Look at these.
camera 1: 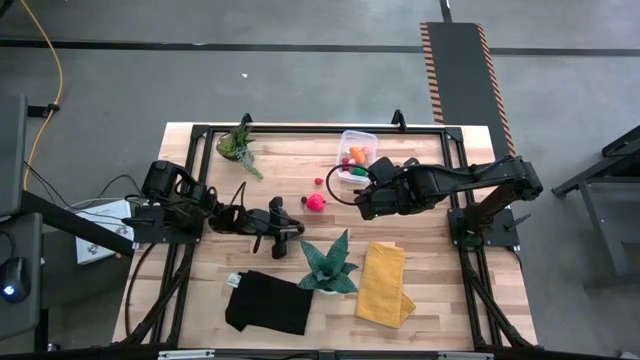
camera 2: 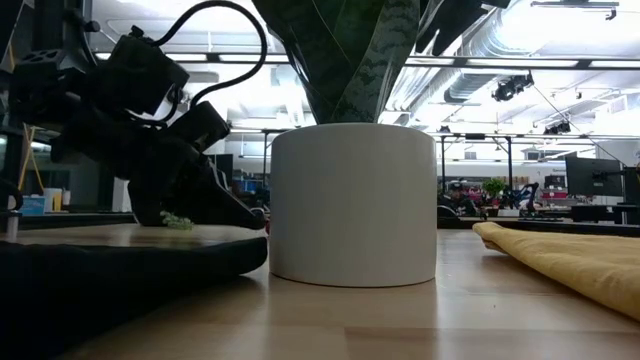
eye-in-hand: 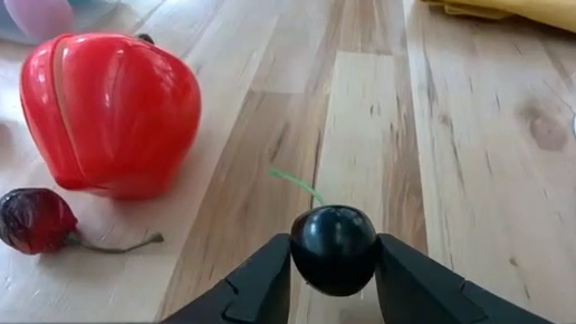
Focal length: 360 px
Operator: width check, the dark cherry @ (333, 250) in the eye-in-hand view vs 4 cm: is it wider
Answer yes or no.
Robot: No
